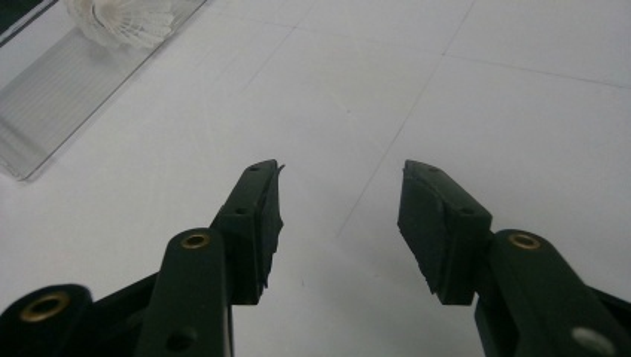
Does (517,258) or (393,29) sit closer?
(517,258)

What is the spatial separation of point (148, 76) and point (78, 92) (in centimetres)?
7.4

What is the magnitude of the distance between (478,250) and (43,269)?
249 mm

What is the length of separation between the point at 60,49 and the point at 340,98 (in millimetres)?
333

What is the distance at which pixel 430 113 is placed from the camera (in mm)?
186

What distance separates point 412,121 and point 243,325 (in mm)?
142

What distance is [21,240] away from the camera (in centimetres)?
22.1

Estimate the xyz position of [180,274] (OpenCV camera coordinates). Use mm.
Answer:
(-26, 18, 62)

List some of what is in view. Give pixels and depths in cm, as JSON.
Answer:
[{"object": "shuttlecock", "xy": [127, 23], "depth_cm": 30.1}]

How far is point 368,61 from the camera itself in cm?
22.0

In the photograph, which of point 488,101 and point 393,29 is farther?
point 393,29

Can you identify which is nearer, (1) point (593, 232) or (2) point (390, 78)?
(1) point (593, 232)

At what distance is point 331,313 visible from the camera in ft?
0.481

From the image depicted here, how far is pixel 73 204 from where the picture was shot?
22.5 centimetres

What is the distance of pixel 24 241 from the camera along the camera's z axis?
22.0 cm

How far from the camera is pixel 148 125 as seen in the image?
0.247m

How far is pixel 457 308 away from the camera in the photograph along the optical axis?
0.443 feet

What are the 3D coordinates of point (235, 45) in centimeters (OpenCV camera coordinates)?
(-6.6, -11.1, 26.9)
